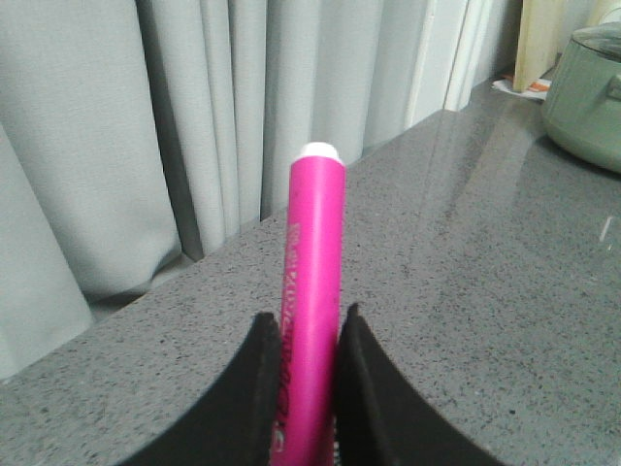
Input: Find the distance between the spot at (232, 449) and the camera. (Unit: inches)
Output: The camera is 2.5 in from the spot at (232, 449).
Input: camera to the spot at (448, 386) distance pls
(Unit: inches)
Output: Around 12.0 in.
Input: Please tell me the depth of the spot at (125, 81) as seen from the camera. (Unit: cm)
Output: The spot at (125, 81) sits about 31.7 cm away.
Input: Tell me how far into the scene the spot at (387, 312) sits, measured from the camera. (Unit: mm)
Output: Close to 359 mm.
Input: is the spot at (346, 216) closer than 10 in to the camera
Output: No.
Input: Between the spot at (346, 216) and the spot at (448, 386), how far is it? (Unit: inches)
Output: That's roughly 8.0 in.
